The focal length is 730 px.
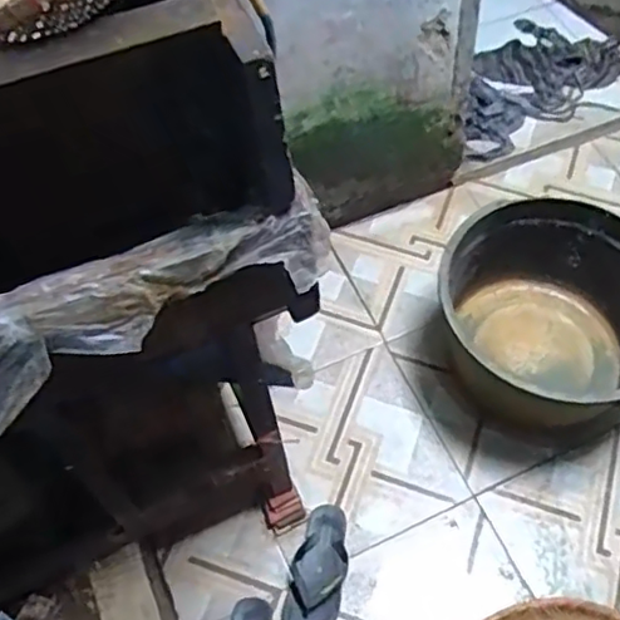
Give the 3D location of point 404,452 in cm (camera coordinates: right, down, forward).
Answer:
(20.4, 30.5, 154.6)

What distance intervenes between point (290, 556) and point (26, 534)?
1.723 ft

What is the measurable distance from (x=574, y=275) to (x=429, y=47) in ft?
2.113

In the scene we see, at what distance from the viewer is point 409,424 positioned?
156.9 centimetres

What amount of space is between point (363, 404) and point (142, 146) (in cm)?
100.9

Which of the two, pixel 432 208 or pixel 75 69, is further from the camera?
pixel 432 208

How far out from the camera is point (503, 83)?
204.6cm

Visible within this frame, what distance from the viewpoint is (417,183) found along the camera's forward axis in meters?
1.822

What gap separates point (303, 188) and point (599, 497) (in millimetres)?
1072

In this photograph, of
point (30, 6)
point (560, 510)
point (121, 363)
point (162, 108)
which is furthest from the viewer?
point (560, 510)

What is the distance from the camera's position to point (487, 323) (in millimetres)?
1713

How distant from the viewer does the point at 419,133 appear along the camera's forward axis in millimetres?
1685

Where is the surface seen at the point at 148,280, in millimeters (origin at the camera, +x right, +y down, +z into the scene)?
(-154, -28, 706)

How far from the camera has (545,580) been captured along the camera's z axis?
4.519 ft

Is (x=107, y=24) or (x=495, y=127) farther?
(x=495, y=127)

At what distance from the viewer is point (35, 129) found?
62.3 cm

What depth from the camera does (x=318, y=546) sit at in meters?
1.406

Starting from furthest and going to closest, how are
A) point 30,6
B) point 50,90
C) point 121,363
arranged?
1. point 121,363
2. point 50,90
3. point 30,6

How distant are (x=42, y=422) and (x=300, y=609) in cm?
68.5

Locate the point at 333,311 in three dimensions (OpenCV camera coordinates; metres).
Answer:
(0.056, 0.004, 1.695)

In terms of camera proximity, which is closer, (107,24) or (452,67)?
(107,24)

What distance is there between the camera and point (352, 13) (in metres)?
1.366

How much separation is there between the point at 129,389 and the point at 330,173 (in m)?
0.902
